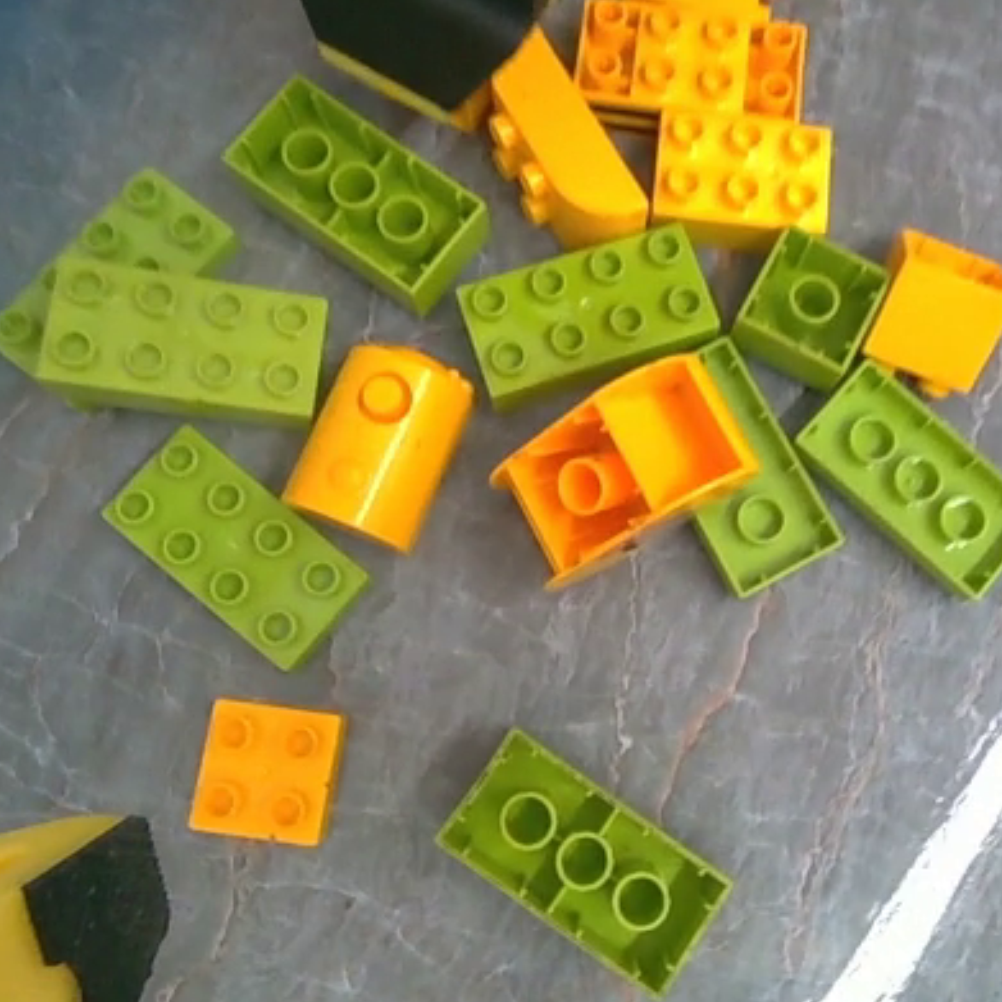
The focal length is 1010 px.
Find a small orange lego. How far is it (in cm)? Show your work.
Pixel: (267, 772)
Opposite edges: (204, 763), (333, 781)
Size in pixels = √((333 − 204)² + (781 − 763)²) = 130 px
Actual size ≈ 3.2 cm
Depth = focal length × actual size ÷ size in pixels = 1010 × 3.2 ÷ 130 = 24.9 cm
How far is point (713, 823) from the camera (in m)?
0.259
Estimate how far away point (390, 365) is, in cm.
24.7
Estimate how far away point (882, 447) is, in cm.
27.2
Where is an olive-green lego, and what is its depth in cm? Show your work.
Pixel: (370, 201)
Opposite edges: (255, 118), (463, 268)
Size in pixels = √((463 − 255)² + (268 − 118)²) = 256 px
Actual size ≈ 6.8 cm
Depth = focal length × actual size ÷ size in pixels = 1010 × 6.8 ÷ 256 = 26.8 cm
